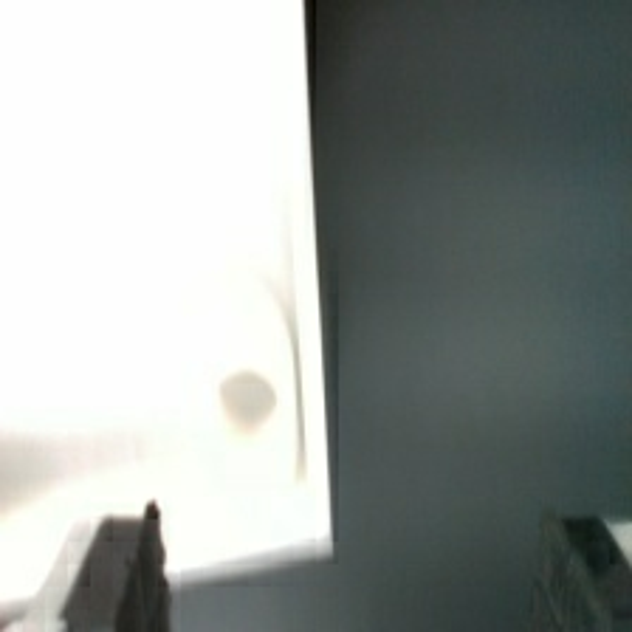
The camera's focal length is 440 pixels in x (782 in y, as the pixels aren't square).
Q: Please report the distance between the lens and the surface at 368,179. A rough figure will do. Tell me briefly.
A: About 0.16 m from the camera.
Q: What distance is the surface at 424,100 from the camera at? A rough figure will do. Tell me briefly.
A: It's 0.16 m away.
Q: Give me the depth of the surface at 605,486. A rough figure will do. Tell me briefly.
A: The surface at 605,486 sits about 0.19 m away.
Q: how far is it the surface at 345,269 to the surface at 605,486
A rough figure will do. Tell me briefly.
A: About 0.13 m.
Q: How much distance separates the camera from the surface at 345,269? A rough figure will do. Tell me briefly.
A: Around 0.17 m.
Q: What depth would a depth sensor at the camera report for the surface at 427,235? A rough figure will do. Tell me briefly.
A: It's roughly 0.17 m from the lens.
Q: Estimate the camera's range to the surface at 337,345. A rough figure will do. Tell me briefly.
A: Roughly 0.17 m from the viewpoint.
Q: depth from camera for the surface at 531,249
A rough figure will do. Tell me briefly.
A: That's 0.17 m.
